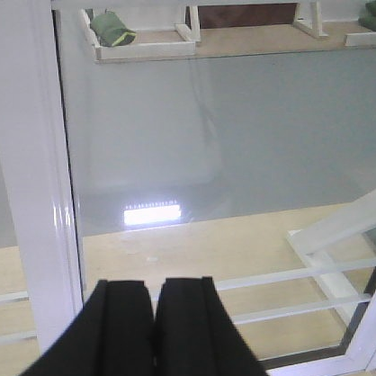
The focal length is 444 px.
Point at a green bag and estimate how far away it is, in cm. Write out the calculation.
Pixel: (111, 27)
Endpoints: (95, 17), (125, 45)
Size in pixels = sqrt((125 - 95)**2 + (45 - 17)**2) = 41 px
Real size ~ 4.4 cm
Distance from the camera = focal length * real size / size in pixels = 444 * 4.4 / 41 = 47.6 cm
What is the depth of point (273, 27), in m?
0.52
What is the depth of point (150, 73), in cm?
52.9
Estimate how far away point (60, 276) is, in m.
0.66
